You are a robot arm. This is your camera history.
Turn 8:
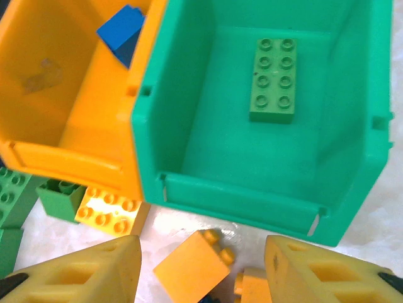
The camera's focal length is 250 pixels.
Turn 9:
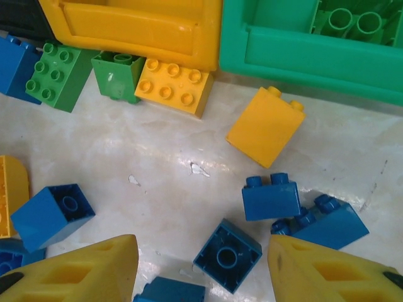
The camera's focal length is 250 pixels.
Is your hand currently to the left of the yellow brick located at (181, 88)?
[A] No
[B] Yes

A

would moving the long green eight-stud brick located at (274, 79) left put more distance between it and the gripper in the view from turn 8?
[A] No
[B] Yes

A

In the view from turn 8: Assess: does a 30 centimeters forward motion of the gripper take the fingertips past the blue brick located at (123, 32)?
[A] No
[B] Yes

B

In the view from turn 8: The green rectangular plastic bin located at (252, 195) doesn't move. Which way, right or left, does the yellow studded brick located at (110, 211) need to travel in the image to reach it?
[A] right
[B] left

A

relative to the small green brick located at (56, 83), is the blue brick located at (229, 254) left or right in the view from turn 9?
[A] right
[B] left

A

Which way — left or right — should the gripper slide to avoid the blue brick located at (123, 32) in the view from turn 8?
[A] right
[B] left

A

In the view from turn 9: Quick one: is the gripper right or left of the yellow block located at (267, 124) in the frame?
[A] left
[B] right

A

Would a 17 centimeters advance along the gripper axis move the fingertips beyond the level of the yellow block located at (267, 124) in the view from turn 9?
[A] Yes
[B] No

A

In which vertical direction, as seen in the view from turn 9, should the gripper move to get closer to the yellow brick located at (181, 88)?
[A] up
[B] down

A

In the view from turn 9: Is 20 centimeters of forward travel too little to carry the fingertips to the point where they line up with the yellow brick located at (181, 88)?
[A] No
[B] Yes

A

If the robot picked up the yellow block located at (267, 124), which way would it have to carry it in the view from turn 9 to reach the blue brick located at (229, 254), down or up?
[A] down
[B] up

A

